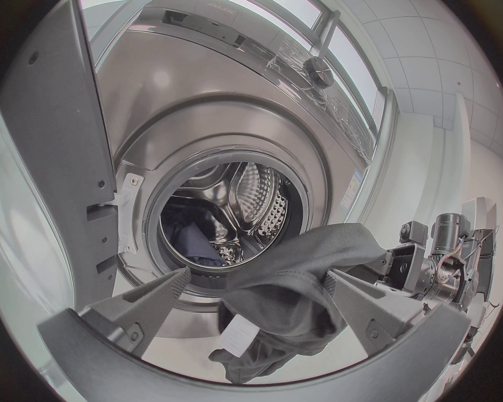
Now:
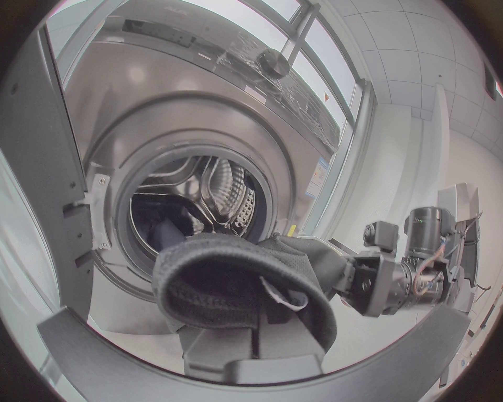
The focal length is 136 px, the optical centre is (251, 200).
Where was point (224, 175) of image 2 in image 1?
[250, 182]
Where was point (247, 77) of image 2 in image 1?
[295, 84]
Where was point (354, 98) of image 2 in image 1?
[376, 107]
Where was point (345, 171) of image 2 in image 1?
[368, 182]
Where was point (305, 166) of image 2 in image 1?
[342, 178]
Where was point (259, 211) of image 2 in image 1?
[292, 223]
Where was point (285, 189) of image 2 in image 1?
[320, 201]
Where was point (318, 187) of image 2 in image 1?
[350, 200]
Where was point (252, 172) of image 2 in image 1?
[293, 182]
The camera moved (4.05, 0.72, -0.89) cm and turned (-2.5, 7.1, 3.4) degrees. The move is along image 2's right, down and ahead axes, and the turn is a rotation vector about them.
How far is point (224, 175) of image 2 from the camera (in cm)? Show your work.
In image 1: (250, 182)
Lens distortion: small
With the camera's turn undone = (250, 182) rotated by (2.5, -7.1, -3.4) degrees = (232, 176)
Disparity in x = 232 - 224 = 8 px, too small to triangulate
Depth ≈ 53.7 cm
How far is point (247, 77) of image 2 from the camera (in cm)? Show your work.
In image 1: (295, 84)
Lens distortion: too large to triangulate
Depth ≈ 16.6 cm
